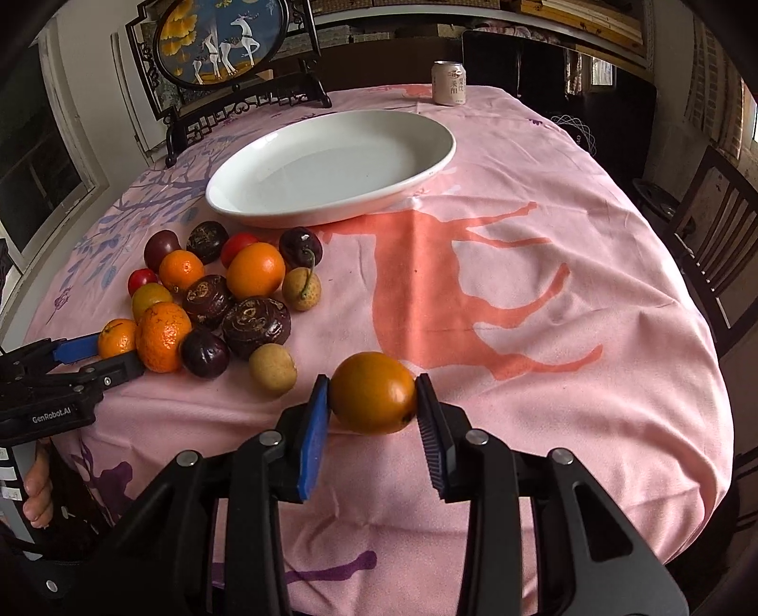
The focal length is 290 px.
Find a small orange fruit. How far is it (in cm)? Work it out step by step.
Pixel: (372, 399)
Edge pixels: (330, 393), (416, 393)
Size in the image = 416 - 330 = 86 px
Real size ~ 3.2 cm
Distance from the camera = focal length * real size / size in the image = 290 * 3.2 / 86 = 10.8 cm
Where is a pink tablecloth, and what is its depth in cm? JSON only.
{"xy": [544, 379], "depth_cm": 12.3}
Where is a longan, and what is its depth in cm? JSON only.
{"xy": [274, 367], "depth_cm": 13.4}
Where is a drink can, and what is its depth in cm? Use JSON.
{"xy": [449, 82], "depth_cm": 39.9}
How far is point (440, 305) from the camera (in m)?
0.165
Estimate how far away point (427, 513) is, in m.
0.094
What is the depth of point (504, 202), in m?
0.219
